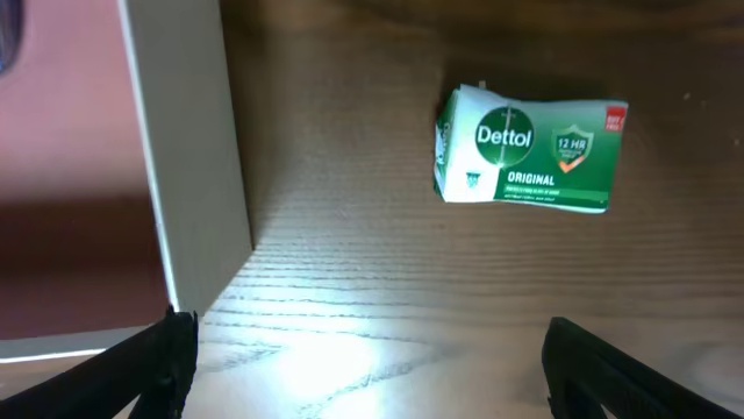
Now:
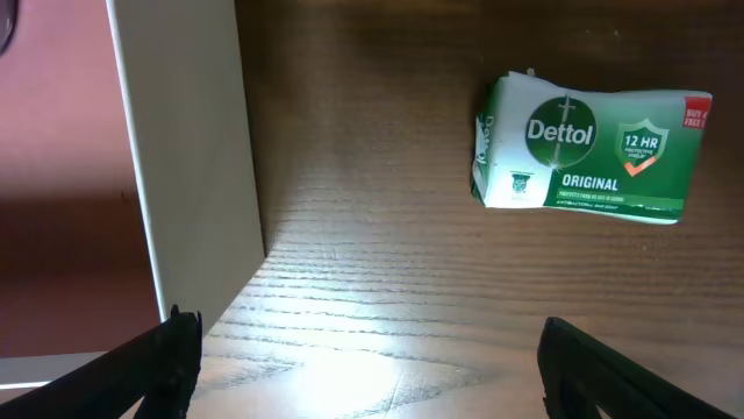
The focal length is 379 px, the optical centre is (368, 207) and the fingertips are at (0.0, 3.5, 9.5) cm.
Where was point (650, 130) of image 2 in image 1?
[578, 134]
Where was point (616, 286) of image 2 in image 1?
[558, 269]
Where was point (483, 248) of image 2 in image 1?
[444, 238]
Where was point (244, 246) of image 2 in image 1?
[234, 241]
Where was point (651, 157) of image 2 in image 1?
[580, 157]
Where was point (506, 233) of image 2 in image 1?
[464, 224]
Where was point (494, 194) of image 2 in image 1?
[451, 191]
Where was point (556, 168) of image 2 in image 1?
[502, 167]
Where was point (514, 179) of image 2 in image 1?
[467, 177]
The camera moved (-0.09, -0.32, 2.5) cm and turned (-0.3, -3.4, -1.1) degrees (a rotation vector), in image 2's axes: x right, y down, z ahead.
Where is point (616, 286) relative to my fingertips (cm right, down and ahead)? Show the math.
Match in image 1: (558, 269)
Lens distortion: small
Corrected for the turn = (558, 269) rotated by (0.3, 3.4, 1.1) degrees = (586, 273)
Parallax in x = 586 - 616 = -30 px
Pixels from centre = 586 - 368 = 218 px
Depth = (focal length · move right - pixels from centre · move ahead) / parallax = (379 · (-0.09) - 218 · 2.5) / (-30) = (-34.11 - 545) / (-30) = -579.11 / (-30) = 19.3 cm
Right of the camera ≈ 12.8 cm
Down from the camera ≈ 4.1 cm
From the fingertips = (right, down, depth) - fingertips = (12.8, 4.1, 19.3) - (0.0, 3.5, 9.5) = (12.8, 0.6, 9.8) cm
Would closing now pinch that exact spot? no
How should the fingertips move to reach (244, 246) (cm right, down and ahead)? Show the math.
Match in image 1: (234, 241)
Lens distortion: small
Corrected for the turn = (234, 241) rotated by (0.3, 3.4, 1.1) degrees = (258, 236)
Parallax in x = 258 - 244 = 14 px
Pixels from centre = 258 - 368 = -110 px
Depth = (focal length · move right - pixels from centre · move ahead) / parallax = (379 · (-0.09) - (-110) · 2.5) / 14 = (-34.11 - (-275)) / 14 = 240.89 / 14 = 17.2 cm
Right of the camera = (x - centre x) · depth / focal length = (244 - 368) · 17.2 / 379 = -5.6 cm
Down from the camera = (y - centre y) · depth / focal length = (246 - 207) · 17.2 / 379 = 1.8 cm
From the fingertips = (right, down, depth) - fingertips = (-5.6, 1.8, 17.2) - (0.0, 3.5, 9.5) = (-5.6, -1.7, 7.7) cm
Would closing now pinch that exact spot? no
